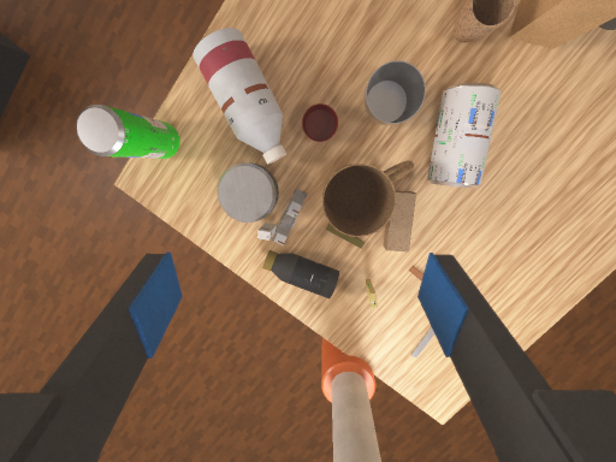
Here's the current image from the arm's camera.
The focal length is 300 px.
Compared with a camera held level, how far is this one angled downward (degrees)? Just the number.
77

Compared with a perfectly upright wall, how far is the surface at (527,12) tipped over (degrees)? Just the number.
0

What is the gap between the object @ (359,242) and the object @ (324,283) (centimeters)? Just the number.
4.6

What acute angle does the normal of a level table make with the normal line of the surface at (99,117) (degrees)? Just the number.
0

